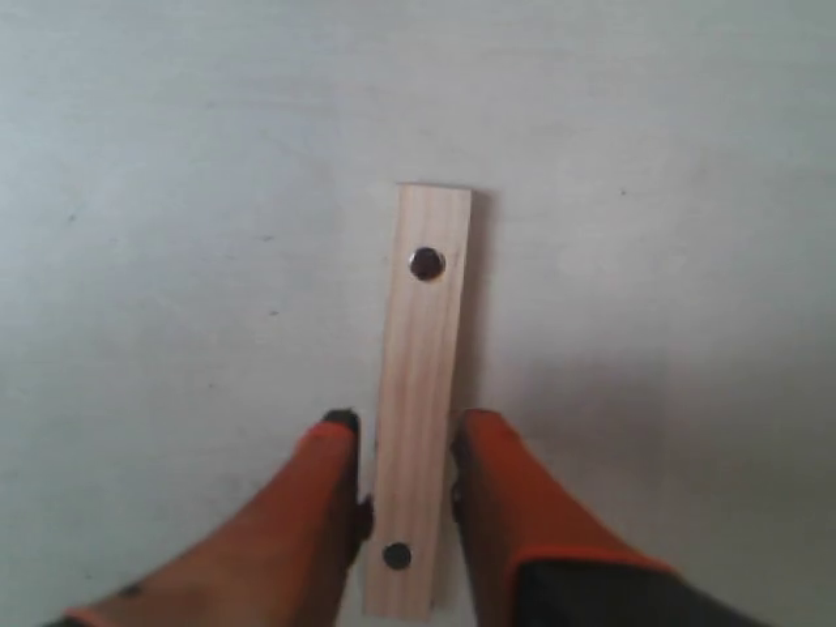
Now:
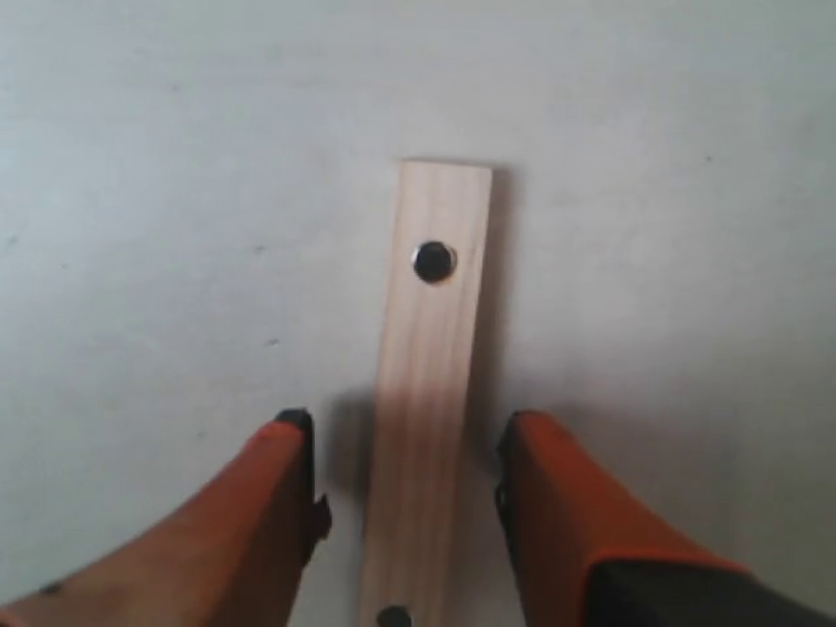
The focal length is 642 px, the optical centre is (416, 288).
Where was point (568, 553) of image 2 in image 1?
on the gripper
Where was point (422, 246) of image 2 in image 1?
[417, 251]
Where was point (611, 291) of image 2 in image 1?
[565, 296]
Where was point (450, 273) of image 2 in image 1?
[439, 273]
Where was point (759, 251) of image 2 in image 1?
[682, 272]
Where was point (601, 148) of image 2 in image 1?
[562, 183]
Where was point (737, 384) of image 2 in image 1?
[661, 377]
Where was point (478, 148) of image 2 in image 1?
[466, 176]
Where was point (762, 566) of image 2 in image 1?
[676, 527]
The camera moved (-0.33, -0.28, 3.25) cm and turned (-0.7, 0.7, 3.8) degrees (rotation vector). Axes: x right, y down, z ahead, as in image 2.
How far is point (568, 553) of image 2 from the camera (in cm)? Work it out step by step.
In image 1: it moves with the camera, so can't triangulate
Depth: about 8.1 cm
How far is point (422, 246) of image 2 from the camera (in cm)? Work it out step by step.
In image 1: (417, 251)
Lens distortion: small
Corrected for the turn = (417, 251) rotated by (0.7, -0.7, -3.8) degrees = (406, 243)
Shift in x = 406 - 422 = -16 px
Pixels from centre = 406 - 416 = -10 px
Depth = (focal length * move right - pixels from centre * move ahead) / shift = (642 * (-0.33) - (-10) * 3.25) / (-16) = (-211.86 - (-32.5)) / (-16) = -179.36 / (-16) = 11.2 cm
